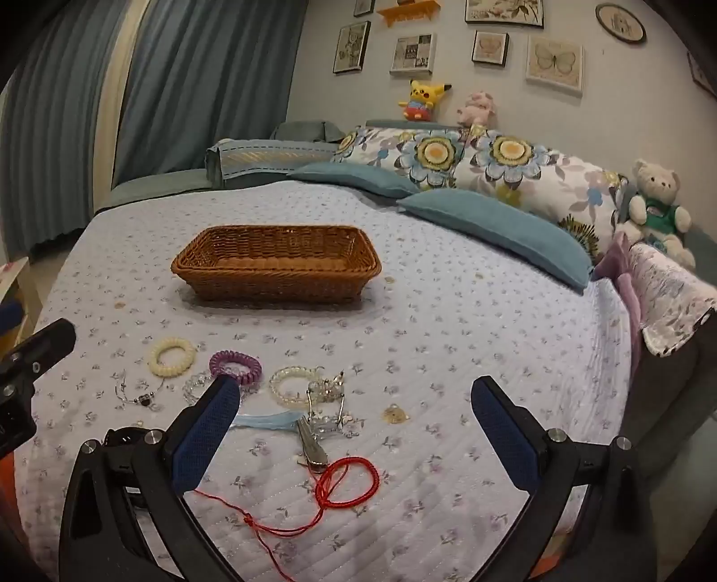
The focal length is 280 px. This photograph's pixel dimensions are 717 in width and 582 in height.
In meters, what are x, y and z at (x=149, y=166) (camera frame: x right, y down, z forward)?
(-1.697, -1.083, 1.580)

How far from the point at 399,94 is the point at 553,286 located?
1441 millimetres

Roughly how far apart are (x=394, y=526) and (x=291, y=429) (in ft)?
0.36

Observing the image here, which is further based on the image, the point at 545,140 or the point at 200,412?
the point at 545,140

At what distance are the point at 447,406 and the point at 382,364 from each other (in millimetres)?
83

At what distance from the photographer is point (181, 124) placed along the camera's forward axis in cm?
159.5

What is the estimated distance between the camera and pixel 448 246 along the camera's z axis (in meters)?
0.67

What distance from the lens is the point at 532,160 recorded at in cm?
73.0

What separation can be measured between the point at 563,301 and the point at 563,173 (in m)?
0.52

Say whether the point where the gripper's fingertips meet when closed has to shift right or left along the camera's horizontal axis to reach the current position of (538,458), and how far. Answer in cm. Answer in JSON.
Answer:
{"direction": "right", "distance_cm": 5.0}

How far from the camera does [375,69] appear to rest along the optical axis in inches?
53.19

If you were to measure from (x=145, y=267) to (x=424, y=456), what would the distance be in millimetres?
522

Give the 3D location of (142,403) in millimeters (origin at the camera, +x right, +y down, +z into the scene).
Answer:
(-194, 95, 180)

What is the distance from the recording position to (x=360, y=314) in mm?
367

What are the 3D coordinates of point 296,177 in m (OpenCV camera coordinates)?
(-0.287, -0.583, 1.216)

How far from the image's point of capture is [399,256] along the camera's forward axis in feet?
1.99

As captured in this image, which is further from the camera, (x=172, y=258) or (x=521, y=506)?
(x=172, y=258)

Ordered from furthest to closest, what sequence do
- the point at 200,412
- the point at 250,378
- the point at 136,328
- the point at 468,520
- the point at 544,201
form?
the point at 544,201 → the point at 136,328 → the point at 250,378 → the point at 468,520 → the point at 200,412

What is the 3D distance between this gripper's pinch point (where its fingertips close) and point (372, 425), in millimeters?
110

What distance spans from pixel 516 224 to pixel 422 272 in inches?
14.51

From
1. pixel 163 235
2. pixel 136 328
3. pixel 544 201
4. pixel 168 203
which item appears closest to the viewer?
pixel 136 328

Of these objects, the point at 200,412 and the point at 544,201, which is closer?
the point at 200,412

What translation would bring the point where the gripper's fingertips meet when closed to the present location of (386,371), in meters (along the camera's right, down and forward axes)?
(0.030, 0.038, 0.146)

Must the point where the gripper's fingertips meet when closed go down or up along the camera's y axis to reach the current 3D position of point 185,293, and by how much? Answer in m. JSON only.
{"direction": "up", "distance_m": 0.044}

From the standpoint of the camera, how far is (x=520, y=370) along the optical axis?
0.948ft

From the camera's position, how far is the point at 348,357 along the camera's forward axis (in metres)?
0.29

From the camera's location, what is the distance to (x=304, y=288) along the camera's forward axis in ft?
1.15
